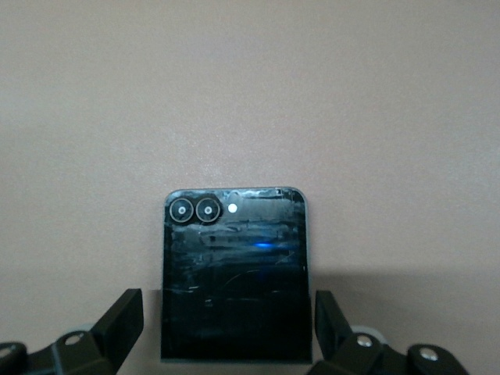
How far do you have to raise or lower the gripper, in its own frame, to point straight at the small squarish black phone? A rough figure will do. up by 1 centimeter
